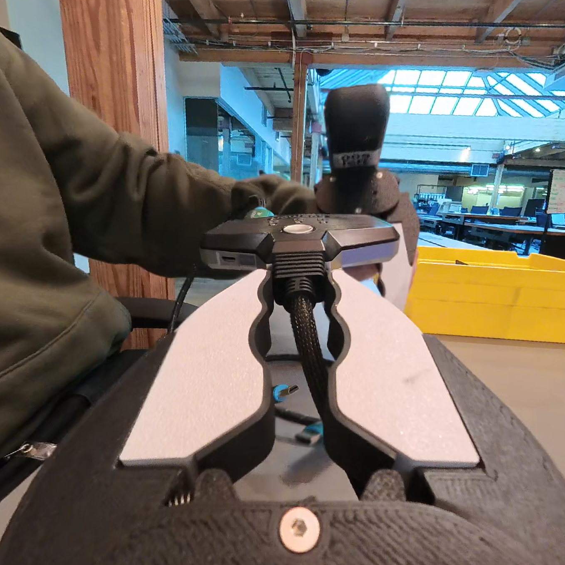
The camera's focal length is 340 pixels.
* **the yellow bin at 506,297 depth estimate (m):** 0.426
* **straight-line distance the spot at pixel 40,431 to the spot at pixel 107,214 (m):** 0.244
* **the spot at pixel 40,431 vs the switch at 298,237 farther:** spot at pixel 40,431
* **the spot at pixel 492,468 distance from the switch at 298,237 (m):** 0.115
* **3D dist the spot at pixel 364,6 to the yellow bin at 506,297 (m):** 5.464
